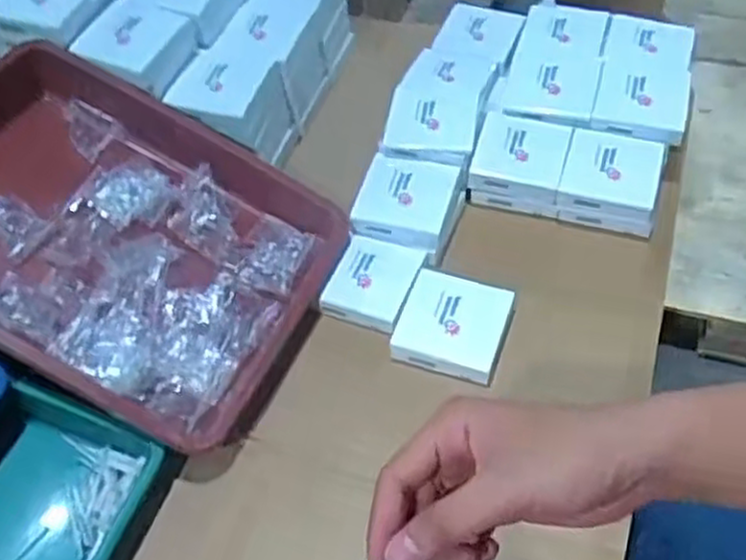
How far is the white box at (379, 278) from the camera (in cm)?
68.5
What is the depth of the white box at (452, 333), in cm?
64.8
